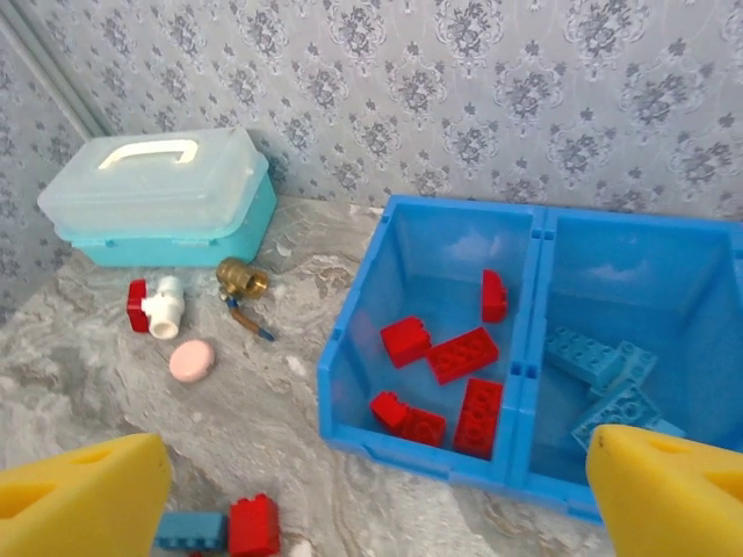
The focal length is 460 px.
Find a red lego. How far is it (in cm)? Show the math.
Position in the image: (468, 353)
Opposite edges: (432, 368), (493, 341)
Apparent size = √((493 - 432)² + (368 - 341)²) = 67 px
Real size ≈ 6.4 cm
Depth = focal length · real size / apparent size = 460 · 6.4 / 67 = 43.9 cm
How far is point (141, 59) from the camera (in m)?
0.604
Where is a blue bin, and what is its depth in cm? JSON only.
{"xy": [432, 246], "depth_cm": 48.8}
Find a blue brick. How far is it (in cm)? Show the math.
Position in the image: (576, 354)
Opposite edges: (572, 375), (591, 339)
Apparent size = √((591 - 572)² + (375 - 339)²) = 41 px
Real size ≈ 3.6 cm
Depth = focal length · real size / apparent size = 460 · 3.6 / 41 = 40.4 cm
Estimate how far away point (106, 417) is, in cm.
49.1
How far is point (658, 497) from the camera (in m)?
0.072
